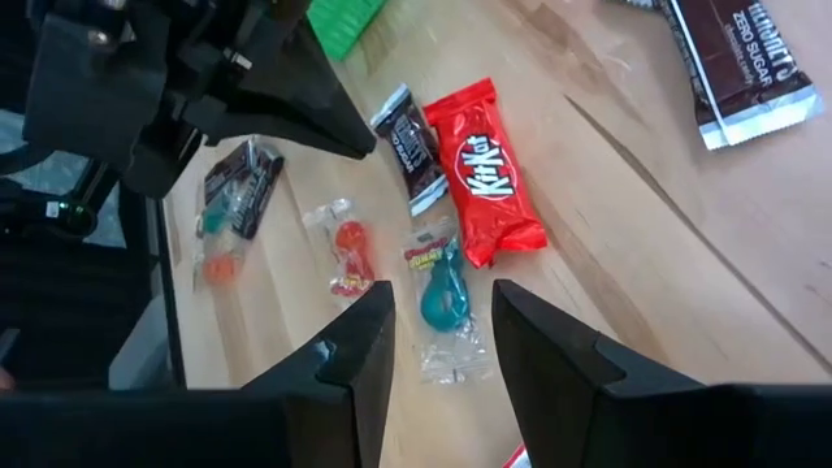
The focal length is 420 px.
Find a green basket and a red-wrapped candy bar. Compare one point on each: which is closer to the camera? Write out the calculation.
Green basket: at (333, 31), depth ≈ 27.7 cm
Red-wrapped candy bar: at (498, 219), depth ≈ 18.4 cm
Compare the depths: 18.4 < 27.7
Closer to the camera: red-wrapped candy bar
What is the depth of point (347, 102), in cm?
21.8
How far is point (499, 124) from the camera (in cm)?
20.2
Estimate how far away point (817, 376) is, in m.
0.123
